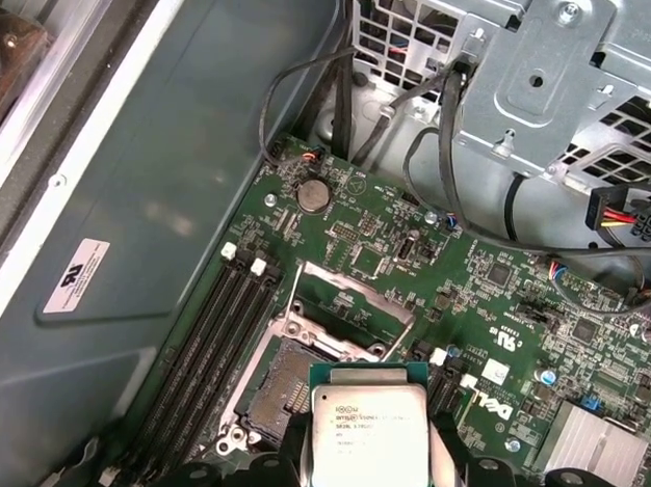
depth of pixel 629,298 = 23.9 cm
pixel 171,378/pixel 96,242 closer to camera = pixel 96,242
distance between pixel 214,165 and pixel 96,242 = 7.6 cm
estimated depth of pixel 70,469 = 21.9 cm
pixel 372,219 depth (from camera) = 25.6 cm
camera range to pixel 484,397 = 24.0 cm
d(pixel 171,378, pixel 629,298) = 27.9 cm
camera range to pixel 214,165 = 20.8 cm
